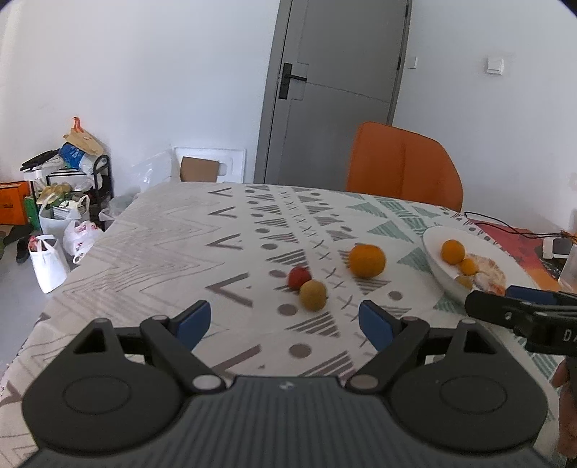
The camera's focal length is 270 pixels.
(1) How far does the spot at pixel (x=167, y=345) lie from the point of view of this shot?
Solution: The camera is 7.4 cm from the spot at pixel (x=167, y=345).
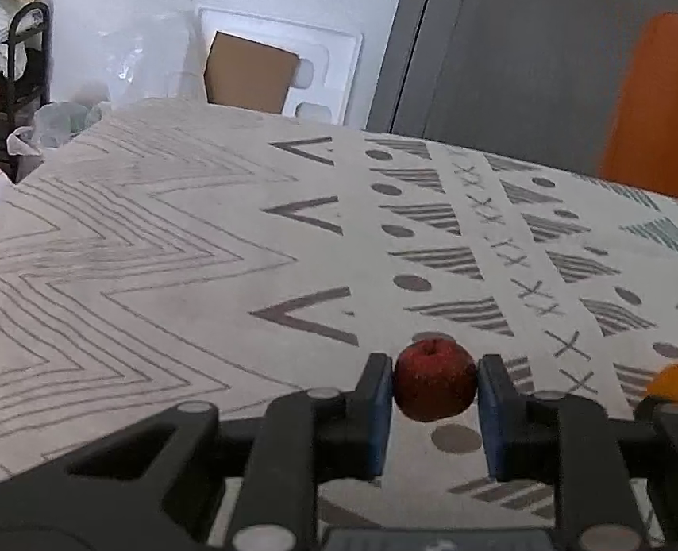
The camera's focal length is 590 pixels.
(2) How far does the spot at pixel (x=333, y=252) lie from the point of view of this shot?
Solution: The camera is 28.5 cm from the spot at pixel (x=333, y=252).
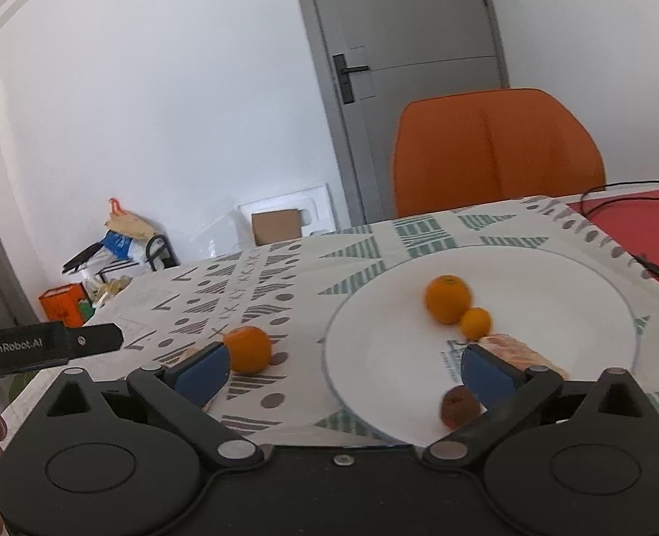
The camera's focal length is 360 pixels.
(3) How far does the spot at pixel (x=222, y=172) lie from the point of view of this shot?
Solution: The camera is 168.7 cm from the spot at pixel (x=222, y=172).
